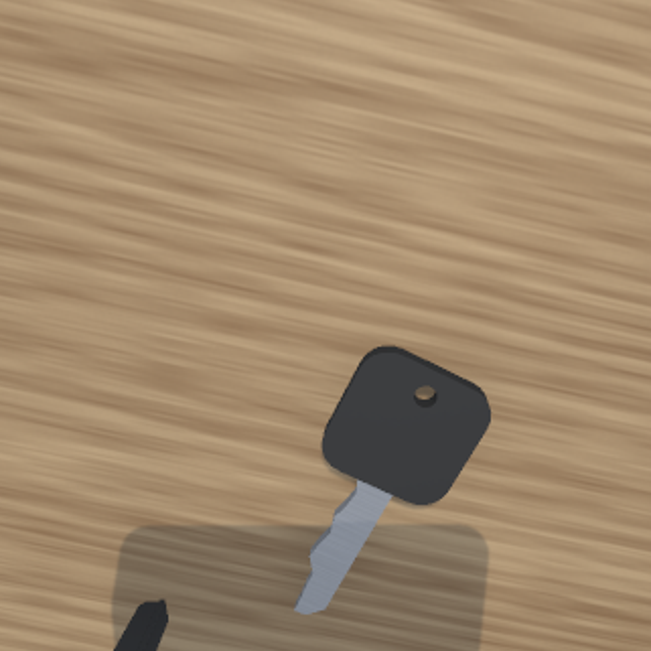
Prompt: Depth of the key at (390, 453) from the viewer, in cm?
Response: 11.1 centimetres, roughly.

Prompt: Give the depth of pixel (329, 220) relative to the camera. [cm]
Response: It's roughly 10.3 centimetres from the lens.

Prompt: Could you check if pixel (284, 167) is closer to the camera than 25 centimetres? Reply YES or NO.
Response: YES

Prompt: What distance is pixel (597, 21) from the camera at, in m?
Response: Looks like 0.090 metres.

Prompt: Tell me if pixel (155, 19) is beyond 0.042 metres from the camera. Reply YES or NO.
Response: YES

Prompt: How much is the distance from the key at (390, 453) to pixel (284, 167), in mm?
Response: roughly 52 millimetres

